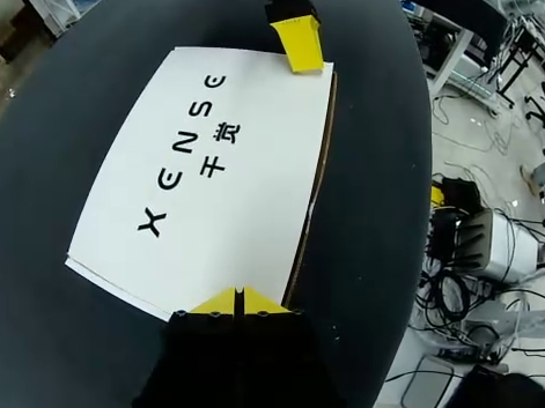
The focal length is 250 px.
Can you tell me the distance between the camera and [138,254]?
4.73 inches

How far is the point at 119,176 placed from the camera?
0.133 meters

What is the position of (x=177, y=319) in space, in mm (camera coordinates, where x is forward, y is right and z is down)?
(81, -35, 45)

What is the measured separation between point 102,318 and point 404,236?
0.779 ft

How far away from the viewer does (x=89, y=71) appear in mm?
229

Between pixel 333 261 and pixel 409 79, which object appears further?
pixel 409 79

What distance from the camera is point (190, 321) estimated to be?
8.0 centimetres

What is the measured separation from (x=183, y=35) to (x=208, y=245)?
0.875 ft

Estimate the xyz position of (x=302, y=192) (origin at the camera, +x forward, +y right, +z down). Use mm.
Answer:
(126, 16, -6)

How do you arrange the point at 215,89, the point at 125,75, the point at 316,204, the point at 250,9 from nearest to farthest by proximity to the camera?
1. the point at 215,89
2. the point at 316,204
3. the point at 125,75
4. the point at 250,9

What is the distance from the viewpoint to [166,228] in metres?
0.123

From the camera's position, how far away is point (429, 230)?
824 mm

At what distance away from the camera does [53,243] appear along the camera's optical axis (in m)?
0.159

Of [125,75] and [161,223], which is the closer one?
[161,223]

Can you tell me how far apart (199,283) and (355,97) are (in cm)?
19.4

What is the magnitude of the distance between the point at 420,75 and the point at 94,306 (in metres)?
0.390

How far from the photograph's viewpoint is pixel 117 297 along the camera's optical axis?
0.147 metres

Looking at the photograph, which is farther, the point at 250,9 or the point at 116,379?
the point at 250,9

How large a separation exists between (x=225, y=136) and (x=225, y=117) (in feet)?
0.049

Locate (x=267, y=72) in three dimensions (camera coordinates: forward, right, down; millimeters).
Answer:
(156, -1, -93)

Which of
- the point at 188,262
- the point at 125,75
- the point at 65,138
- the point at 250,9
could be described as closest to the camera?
the point at 188,262

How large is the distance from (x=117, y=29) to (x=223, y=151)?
1.175 ft

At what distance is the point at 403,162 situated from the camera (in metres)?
0.178
